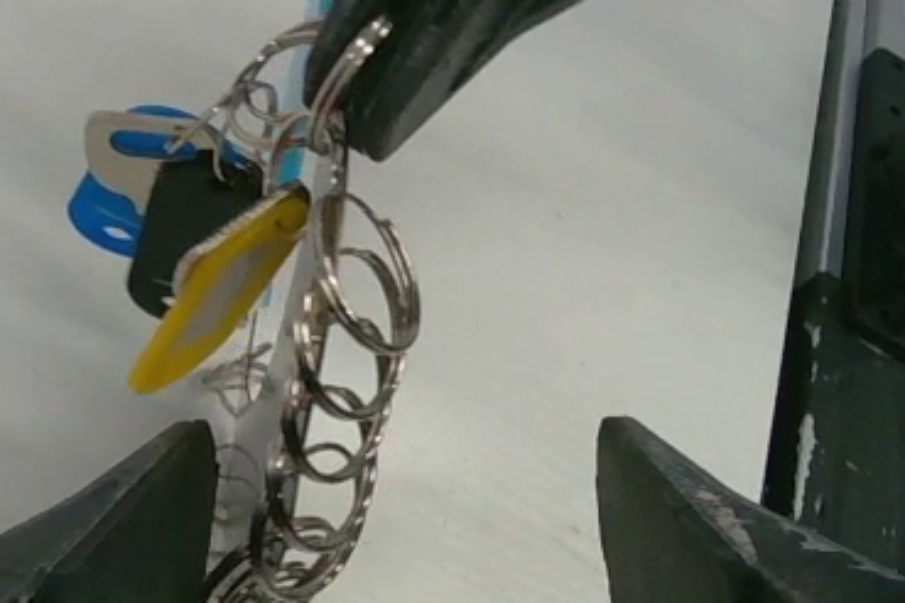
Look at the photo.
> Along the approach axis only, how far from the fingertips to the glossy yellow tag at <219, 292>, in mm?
The glossy yellow tag at <219, 292> is 11 mm ahead.
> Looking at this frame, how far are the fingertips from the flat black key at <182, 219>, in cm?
About 4.8 cm straight-line.
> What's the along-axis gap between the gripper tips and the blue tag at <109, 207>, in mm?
Something like 45 mm.
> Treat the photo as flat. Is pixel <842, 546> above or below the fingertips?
In the photo, pixel <842, 546> is below the fingertips.
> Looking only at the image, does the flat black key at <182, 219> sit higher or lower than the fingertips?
In the image, the flat black key at <182, 219> appears higher than the fingertips.
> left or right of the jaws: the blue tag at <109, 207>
It's left for the blue tag at <109, 207>.
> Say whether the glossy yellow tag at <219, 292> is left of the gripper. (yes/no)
yes
